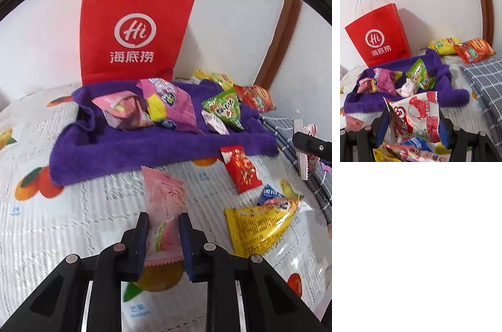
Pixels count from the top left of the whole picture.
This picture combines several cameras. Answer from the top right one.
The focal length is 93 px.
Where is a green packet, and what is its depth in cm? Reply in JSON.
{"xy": [420, 75], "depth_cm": 24.5}
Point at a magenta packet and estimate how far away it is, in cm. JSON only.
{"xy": [384, 83], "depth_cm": 26.5}
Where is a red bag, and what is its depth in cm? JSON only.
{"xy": [379, 39], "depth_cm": 32.9}
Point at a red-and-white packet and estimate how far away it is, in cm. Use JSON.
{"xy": [418, 119], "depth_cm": 9.4}
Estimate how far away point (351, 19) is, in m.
0.325
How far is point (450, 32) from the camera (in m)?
0.411
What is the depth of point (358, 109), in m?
0.248
